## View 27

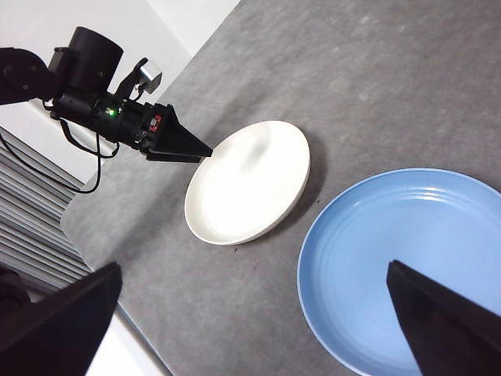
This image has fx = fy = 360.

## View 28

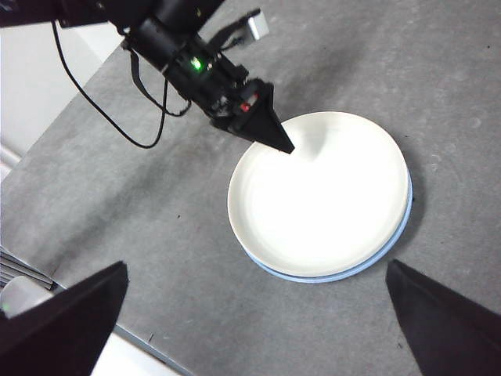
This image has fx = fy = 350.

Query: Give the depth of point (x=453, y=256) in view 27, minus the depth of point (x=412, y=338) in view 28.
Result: 21.0cm
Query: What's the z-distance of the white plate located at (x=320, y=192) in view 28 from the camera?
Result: 41.4cm
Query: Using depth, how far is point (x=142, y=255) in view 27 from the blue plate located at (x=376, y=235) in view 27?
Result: 35.7cm
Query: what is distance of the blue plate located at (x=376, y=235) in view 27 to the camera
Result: 36.2cm
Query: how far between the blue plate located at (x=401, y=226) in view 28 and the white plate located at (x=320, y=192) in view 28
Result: 9.9cm
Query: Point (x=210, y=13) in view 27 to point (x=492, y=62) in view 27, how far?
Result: 109.6cm
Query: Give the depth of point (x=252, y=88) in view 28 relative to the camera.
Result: 33.3cm
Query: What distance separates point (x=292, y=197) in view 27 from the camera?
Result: 44.9cm
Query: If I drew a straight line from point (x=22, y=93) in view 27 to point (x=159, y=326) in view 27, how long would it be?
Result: 31.1cm
